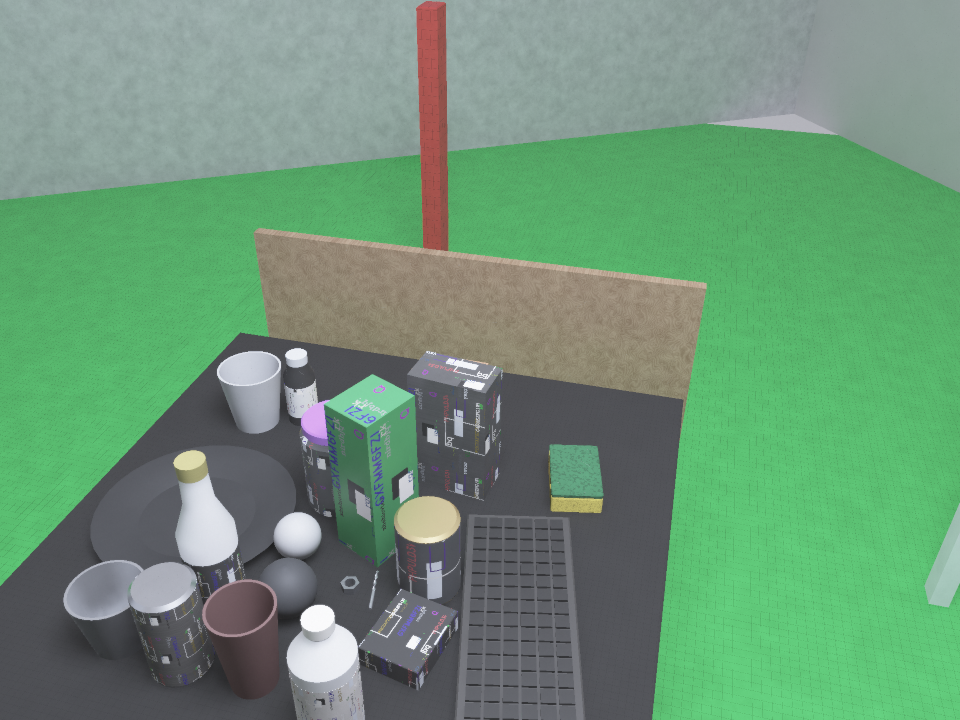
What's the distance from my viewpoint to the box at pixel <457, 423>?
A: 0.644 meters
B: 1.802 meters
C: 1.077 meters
C
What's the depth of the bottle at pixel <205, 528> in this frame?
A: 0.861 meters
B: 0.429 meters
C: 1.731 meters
A
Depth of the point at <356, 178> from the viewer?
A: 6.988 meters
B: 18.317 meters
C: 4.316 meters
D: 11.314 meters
C
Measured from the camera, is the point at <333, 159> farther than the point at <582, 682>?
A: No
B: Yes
B
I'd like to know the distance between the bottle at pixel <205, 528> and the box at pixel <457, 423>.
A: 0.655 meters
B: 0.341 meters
B
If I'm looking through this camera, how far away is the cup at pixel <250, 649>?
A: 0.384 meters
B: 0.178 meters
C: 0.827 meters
C
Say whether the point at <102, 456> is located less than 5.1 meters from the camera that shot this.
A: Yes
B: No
A
